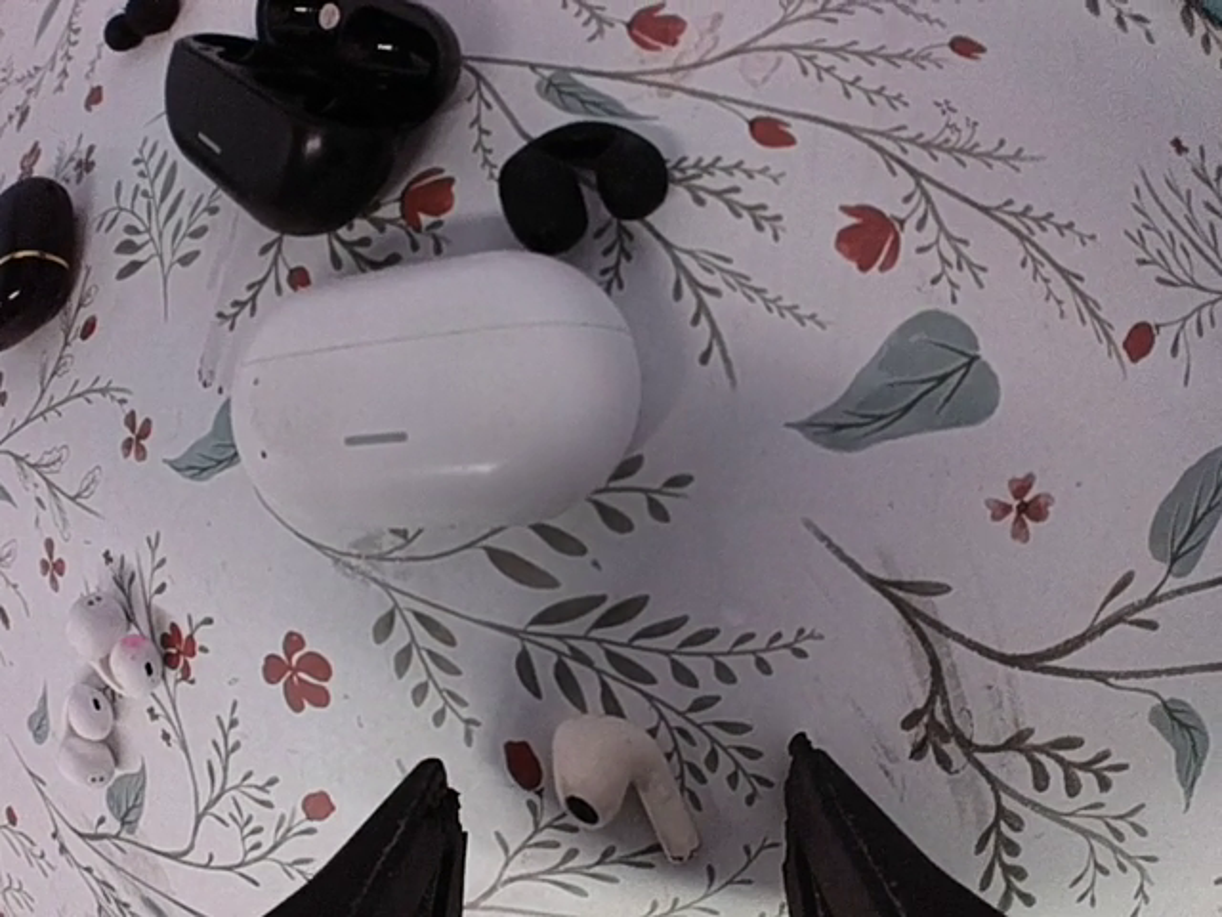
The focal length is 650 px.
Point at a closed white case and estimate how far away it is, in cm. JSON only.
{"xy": [436, 390], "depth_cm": 8.3}
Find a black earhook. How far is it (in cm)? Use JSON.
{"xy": [543, 197], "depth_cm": 9.5}
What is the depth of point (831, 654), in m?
0.09
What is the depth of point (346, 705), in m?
0.11
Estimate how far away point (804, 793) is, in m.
0.09
